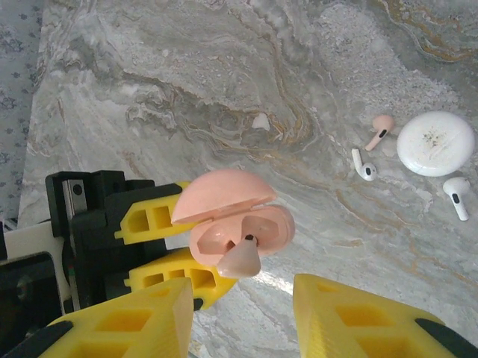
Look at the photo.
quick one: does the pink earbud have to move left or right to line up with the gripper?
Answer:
left
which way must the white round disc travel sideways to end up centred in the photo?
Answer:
left
